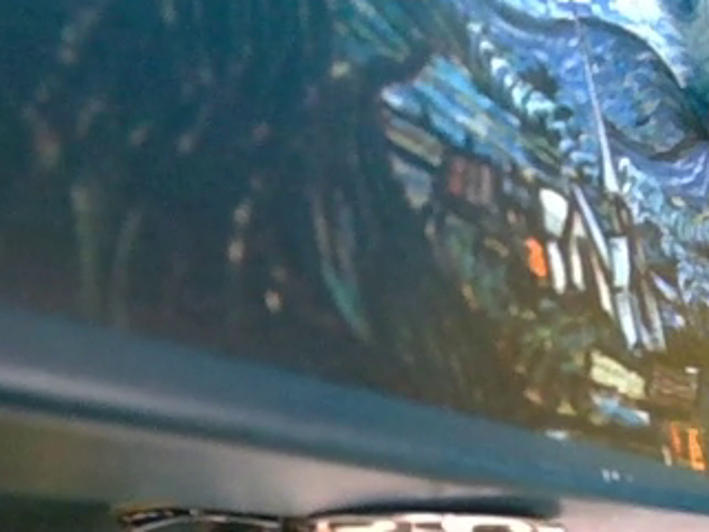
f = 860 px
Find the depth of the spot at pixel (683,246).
7.7 cm
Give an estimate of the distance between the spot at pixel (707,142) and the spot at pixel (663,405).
3.7 cm
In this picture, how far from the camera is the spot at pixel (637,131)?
7.7 cm
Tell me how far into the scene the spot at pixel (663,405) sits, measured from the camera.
6.4 cm
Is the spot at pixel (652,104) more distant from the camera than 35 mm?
yes
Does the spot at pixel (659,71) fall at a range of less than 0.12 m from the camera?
yes
